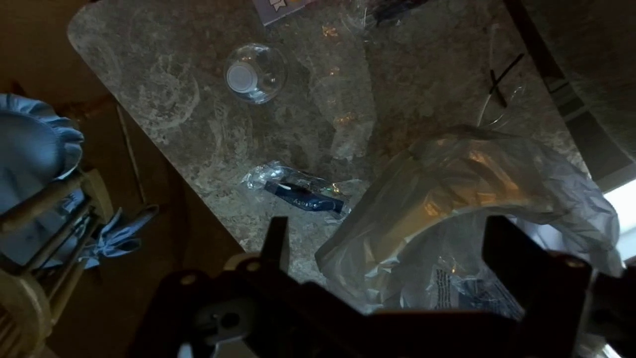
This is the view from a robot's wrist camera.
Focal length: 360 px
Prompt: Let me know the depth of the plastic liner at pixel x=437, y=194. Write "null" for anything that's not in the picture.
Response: The plastic liner at pixel x=437, y=194 has a depth from the camera of 12.0 inches.

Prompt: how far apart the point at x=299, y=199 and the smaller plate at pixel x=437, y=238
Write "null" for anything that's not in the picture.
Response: null

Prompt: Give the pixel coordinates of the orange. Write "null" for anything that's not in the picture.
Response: null

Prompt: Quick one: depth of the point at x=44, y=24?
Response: Relative to the camera, the point at x=44, y=24 sits at a depth of 42.7 inches.

